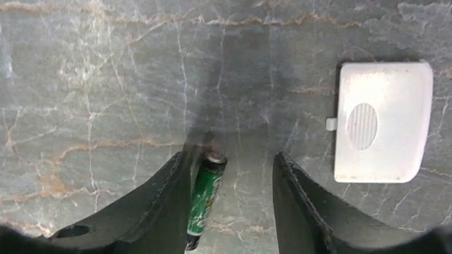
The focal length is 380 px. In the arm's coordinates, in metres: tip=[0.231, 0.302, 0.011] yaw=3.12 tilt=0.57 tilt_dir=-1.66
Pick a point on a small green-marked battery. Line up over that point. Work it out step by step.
Small green-marked battery: at (213, 167)
Going straight down, the gripper lands at: (231, 154)
Gap right in the image ≈ -0.007 m
Gap up in the image ≈ -0.004 m
Image right, in the arm's axes = (cos(yaw), sin(yaw)) = (cos(3.12), sin(3.12)) = (-1.000, 0.022)
Image up, in the arm's axes = (-sin(yaw), cos(yaw)) = (-0.022, -1.000)
Move = gap right × image right + gap up × image up = -0.007 × (-1.000, 0.022) + (-0.004) × (-0.022, -1.000) = (0.007, 0.004) m
New position = tip + move = (0.231, 0.302) + (0.007, 0.004) = (0.238, 0.306) m
Length of the move = √(0.007² + 0.004²) = 0.008 m
Lined up to begin with (within 0.02 m)? 0.008 < 0.02, so yes
